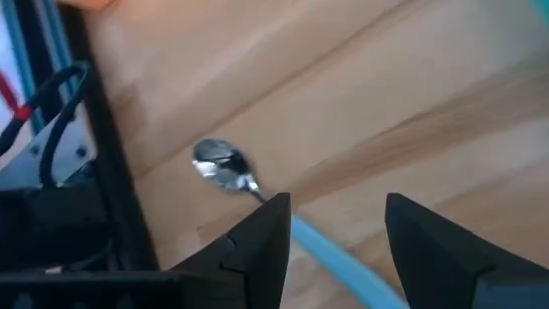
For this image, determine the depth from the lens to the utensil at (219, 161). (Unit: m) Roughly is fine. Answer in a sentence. The distance from the camera to the utensil at (219, 161) is 0.21m.
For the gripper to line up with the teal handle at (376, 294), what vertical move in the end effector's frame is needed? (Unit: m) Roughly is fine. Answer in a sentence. Aligning the fingers with the teal handle at (376, 294), as seen in the wrist camera, takes a vertical move of 0.07m down.
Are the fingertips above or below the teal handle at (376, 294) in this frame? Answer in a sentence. The fingertips appear above the teal handle at (376, 294) in the frame.
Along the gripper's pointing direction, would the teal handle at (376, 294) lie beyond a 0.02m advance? Yep.
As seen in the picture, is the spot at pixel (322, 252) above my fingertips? Nope.
